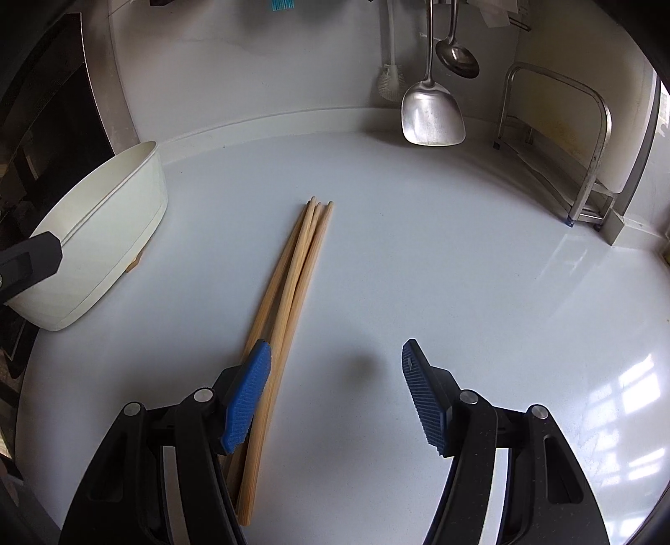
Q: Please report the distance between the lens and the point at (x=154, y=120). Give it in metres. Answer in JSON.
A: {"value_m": 0.311}
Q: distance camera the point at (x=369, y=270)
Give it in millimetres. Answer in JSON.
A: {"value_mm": 175}
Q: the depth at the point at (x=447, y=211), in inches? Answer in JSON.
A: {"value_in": 8.4}
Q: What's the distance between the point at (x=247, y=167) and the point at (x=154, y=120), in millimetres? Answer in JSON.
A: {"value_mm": 267}
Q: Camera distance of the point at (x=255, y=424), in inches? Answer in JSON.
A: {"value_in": 4.4}
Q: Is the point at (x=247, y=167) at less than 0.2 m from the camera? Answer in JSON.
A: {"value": false}
